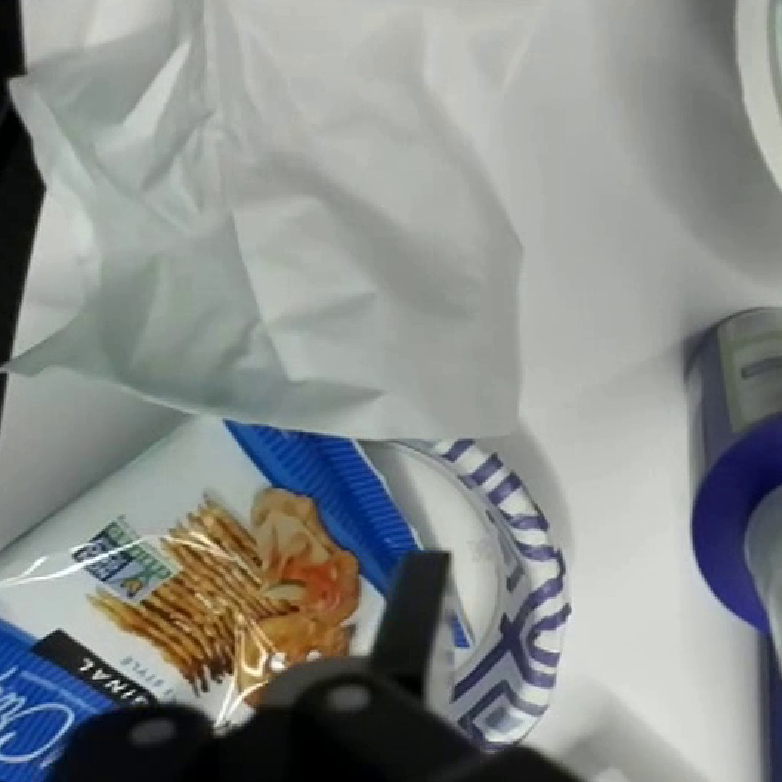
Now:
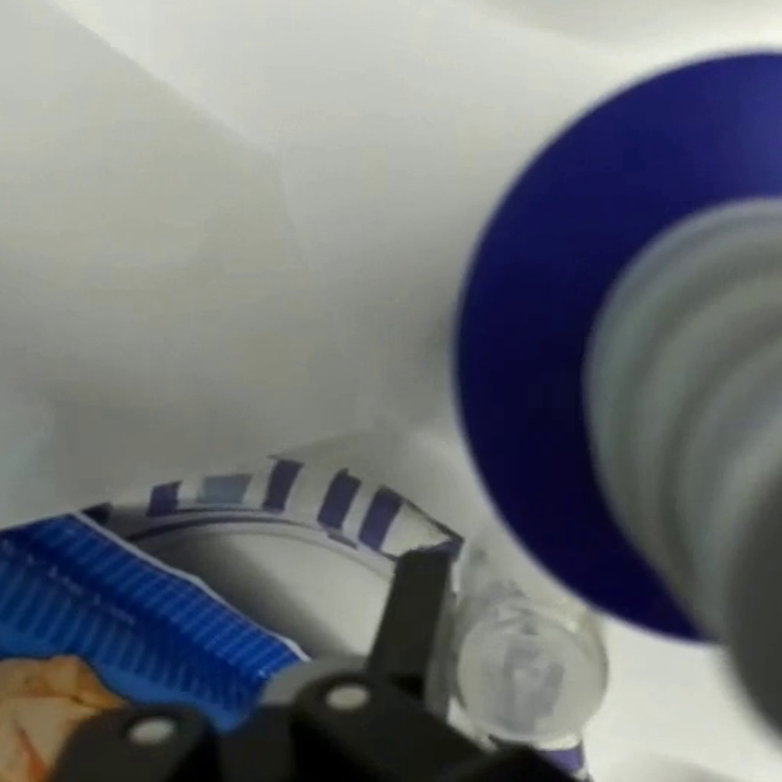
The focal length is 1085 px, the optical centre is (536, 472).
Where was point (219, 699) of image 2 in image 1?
[368, 551]
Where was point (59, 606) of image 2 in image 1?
[312, 470]
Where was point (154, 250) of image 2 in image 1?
[450, 302]
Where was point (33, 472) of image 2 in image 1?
[362, 412]
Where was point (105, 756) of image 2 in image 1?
on the gripper
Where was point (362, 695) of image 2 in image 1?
on the gripper
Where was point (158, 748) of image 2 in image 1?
on the gripper
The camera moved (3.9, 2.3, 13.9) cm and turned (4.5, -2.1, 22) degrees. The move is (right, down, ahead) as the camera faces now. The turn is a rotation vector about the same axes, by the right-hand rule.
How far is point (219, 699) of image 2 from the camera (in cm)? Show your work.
In image 1: (368, 551)
Lens distortion: small
With the camera's turn undone = (368, 551) rotated by (-4.5, 2.1, -22) degrees = (464, 685)
Parallax in x = 464 - 219 = 245 px
Pixels from centre = 464 - 536 = -72 px
Depth = (focal length · move right - pixels from centre · move ahead) / parallax = (1085 · 3.9 - (-72) · 13.9) / 245 = (4231.5 - (-1000.8)) / 245 = 5232.3 / 245 = 21.4 cm
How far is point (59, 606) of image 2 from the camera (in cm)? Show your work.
In image 1: (312, 470)
Lens distortion: small
With the camera's turn undone = (312, 470) rotated by (-4.5, 2.1, -22) degrees = (383, 630)
Parallax in x = 383 - 59 = 324 px
Pixels from centre = 383 - 536 = -153 px
Depth = (focal length · move right - pixels from centre · move ahead) / parallax = (1085 · 3.9 - (-153) · 13.9) / 324 = (4231.5 - (-2126.7)) / 324 = 6358.2 / 324 = 19.6 cm
